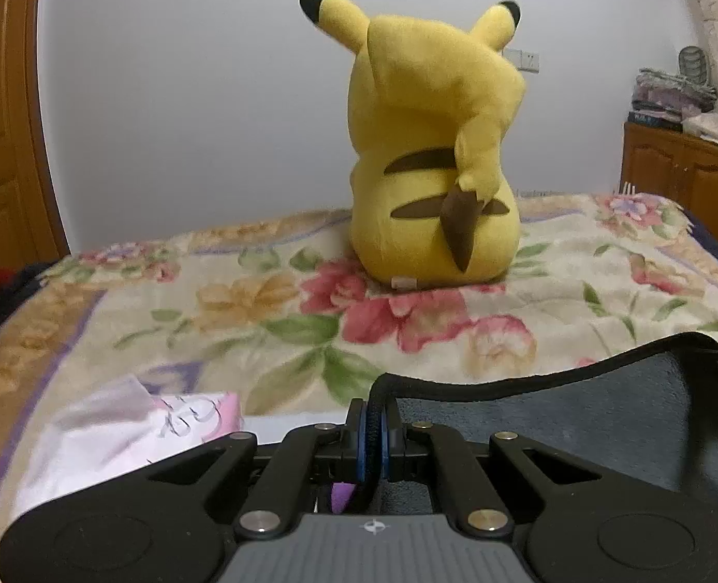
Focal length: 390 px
floral blanket position in the image ... [269, 312]
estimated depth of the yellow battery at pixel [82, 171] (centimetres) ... not found
direct distance the spot at pixel [510, 452]–the big yellow plush toy at pixel [435, 157] (centimetres) ... 41.8
range delta the spot at pixel [189, 193] minus the pink tissue pack at pixel [129, 425] (centimetres) ... 121.0
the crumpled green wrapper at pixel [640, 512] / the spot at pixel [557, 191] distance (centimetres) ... no crumpled green wrapper visible
